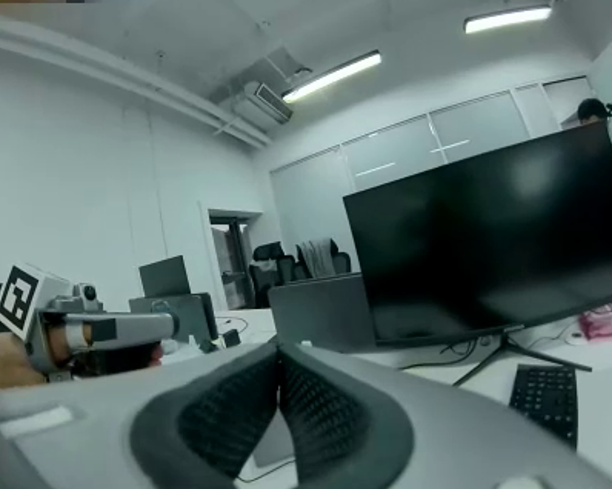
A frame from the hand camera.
what is distance between the big monitor at <488, 237> and the spot at pixel <149, 260>
Measure in m.
Approximately 2.18 m.

Can you tell me which is farther away, the big monitor at <488, 237> or the spot at pixel <254, 156>?
The spot at pixel <254, 156>.

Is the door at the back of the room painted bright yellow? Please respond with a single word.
No

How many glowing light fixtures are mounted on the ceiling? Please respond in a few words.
Two light fixtures

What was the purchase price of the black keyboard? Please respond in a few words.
Cannot be determined from the photo

